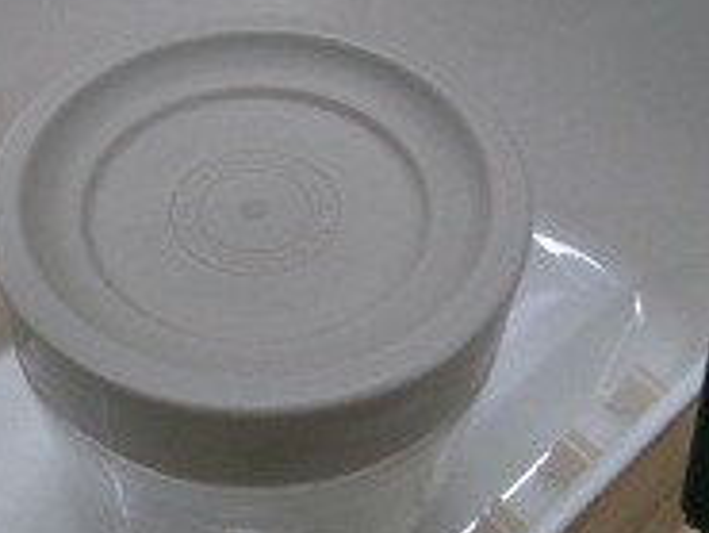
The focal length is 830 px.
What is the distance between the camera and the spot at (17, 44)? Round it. Approximately 7 inches
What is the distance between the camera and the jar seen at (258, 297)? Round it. Approximately 4 inches
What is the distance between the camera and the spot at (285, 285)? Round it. Approximately 5 inches
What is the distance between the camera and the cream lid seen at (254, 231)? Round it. Approximately 5 inches
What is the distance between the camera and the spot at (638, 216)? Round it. Approximately 9 inches
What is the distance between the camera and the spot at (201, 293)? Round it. Approximately 4 inches
